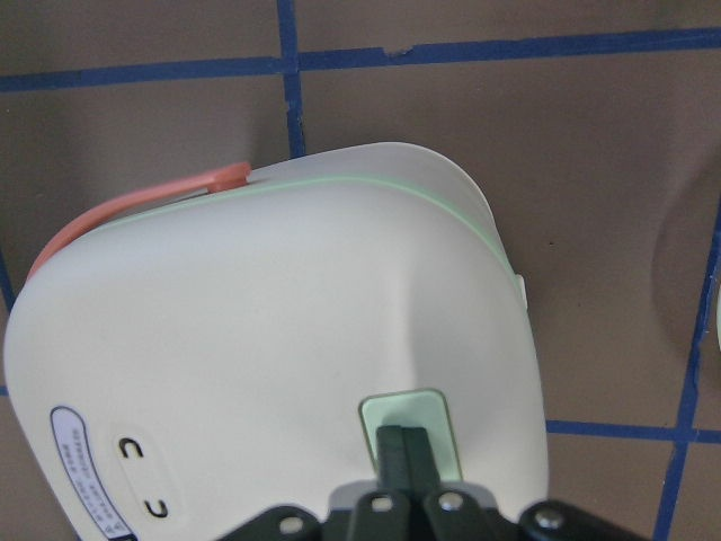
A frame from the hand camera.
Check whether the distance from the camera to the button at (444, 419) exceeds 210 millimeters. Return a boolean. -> False
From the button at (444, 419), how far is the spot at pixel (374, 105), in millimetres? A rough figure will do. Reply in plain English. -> Just about 204 millimeters.
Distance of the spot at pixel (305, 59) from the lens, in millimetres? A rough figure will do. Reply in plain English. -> 297 millimeters.
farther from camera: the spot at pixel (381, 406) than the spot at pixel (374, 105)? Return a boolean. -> False
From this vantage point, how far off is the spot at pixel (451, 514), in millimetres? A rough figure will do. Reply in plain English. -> It's about 108 millimeters away.
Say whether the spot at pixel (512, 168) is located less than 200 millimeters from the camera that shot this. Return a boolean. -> False
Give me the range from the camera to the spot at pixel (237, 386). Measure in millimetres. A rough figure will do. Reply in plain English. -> Roughly 155 millimeters from the viewpoint.
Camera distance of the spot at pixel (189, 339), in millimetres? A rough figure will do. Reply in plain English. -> Close to 155 millimeters.
